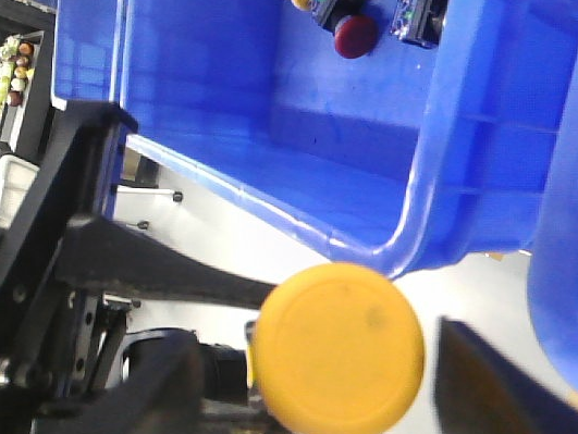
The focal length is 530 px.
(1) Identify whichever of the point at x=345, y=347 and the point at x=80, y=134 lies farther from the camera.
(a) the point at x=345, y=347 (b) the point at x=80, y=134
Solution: b
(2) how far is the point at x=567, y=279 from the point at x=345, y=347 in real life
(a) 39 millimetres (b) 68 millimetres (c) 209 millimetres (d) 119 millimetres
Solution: b
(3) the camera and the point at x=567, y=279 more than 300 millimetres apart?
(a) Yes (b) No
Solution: b
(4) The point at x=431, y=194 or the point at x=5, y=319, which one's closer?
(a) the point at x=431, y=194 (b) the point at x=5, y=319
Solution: b
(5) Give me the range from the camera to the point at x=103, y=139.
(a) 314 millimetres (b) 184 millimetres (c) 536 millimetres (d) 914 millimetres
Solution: b
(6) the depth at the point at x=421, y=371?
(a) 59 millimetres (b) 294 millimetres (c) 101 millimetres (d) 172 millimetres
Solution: c
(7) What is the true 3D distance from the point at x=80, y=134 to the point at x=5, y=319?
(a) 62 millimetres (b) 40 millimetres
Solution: a
